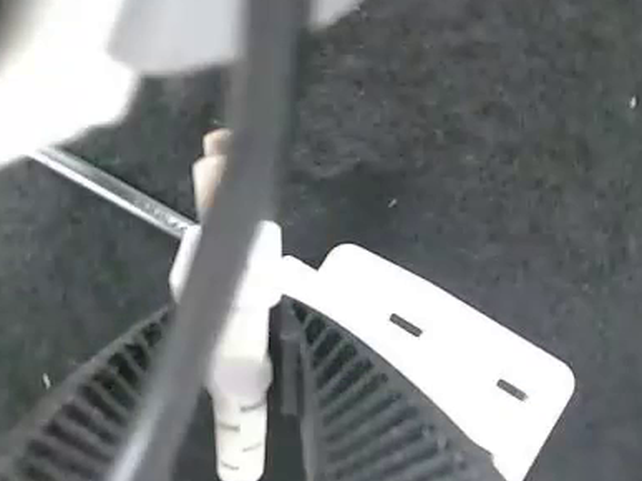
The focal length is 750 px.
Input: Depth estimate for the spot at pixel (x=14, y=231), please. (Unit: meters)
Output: Depth: 0.153 meters.
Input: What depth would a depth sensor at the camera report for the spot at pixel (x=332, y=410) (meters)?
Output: 0.103 meters, roughly.
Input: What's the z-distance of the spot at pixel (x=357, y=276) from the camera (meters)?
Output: Depth: 0.137 meters.
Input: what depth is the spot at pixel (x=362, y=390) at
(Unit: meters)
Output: Its depth is about 0.105 meters.
